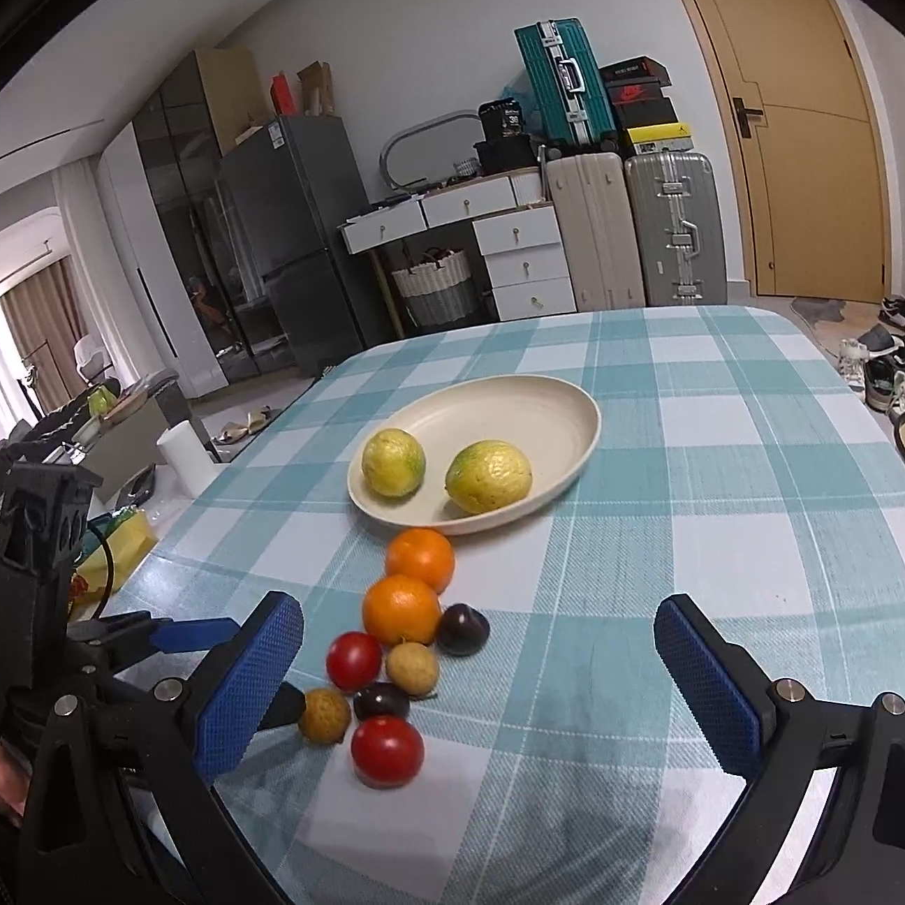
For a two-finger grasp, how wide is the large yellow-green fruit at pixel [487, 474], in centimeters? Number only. 5.7
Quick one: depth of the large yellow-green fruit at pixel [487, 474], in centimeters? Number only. 27.3
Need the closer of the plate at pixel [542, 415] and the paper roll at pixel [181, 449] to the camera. plate
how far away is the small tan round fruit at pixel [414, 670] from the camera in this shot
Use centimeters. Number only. 19.6
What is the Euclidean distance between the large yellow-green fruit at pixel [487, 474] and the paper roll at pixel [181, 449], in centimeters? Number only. 69.8
